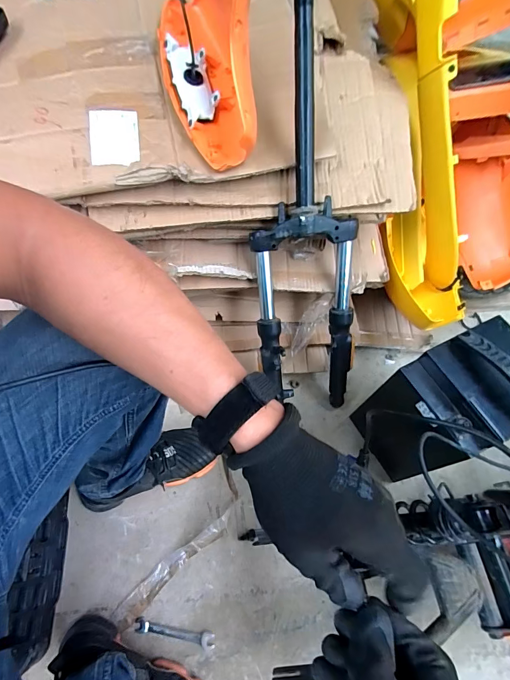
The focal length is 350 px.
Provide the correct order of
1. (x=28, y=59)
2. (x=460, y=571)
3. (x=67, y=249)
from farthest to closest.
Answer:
(x=28, y=59), (x=460, y=571), (x=67, y=249)

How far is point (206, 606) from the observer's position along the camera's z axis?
536mm

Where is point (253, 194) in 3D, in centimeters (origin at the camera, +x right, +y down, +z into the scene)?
(-0.8, -22.1, 58.9)

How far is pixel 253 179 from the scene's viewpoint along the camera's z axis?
578mm

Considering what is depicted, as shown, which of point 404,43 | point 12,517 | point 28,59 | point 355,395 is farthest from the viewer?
point 404,43

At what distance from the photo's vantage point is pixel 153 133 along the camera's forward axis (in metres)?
0.548

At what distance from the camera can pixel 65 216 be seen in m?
0.229

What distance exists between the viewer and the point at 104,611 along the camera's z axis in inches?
20.30

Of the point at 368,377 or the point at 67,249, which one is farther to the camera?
the point at 368,377

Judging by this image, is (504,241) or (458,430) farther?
(504,241)

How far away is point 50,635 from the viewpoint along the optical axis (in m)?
0.489

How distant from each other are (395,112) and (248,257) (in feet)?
1.075

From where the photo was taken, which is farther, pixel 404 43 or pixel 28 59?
pixel 404 43

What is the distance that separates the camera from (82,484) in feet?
1.570

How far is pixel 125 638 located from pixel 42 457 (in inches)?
16.74

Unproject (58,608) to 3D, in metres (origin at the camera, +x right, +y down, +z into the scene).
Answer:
(-0.338, 0.463, 0.505)

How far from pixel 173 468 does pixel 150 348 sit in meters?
0.438

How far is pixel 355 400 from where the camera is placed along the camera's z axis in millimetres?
775

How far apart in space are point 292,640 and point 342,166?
793 mm

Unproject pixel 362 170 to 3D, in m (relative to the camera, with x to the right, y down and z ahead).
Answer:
(0.168, -0.263, 0.620)

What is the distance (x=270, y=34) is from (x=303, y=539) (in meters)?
0.736

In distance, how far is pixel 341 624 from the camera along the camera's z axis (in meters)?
0.220

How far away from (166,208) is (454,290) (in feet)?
2.011
